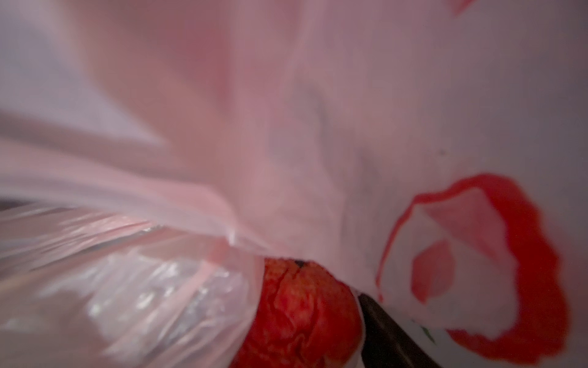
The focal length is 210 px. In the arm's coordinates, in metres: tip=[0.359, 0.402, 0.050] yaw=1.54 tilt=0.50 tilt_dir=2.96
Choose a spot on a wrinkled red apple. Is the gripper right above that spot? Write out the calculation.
Wrinkled red apple: at (303, 318)
Where the gripper would land: (285, 302)
Error right in the image ≈ 0.004 m
Error up in the image ≈ 0.004 m
Image right, in the arm's axes = (cos(yaw), sin(yaw)) = (cos(1.54), sin(1.54)) = (0.031, 1.000)
Image up, in the arm's axes = (-sin(yaw), cos(yaw)) = (-1.000, 0.031)
Move = error right · image right + error up · image up = 0.004 · (0.031, 1.000) + 0.004 · (-1.000, 0.031) = (-0.004, 0.004) m
Goal = tip + move = (0.359, 0.402) + (-0.004, 0.004) = (0.355, 0.406) m
Length of the move = √((-0.004)² + 0.004²) = 0.006 m
Lined up (within 0.02 m)? 0.006 < 0.02, so yes
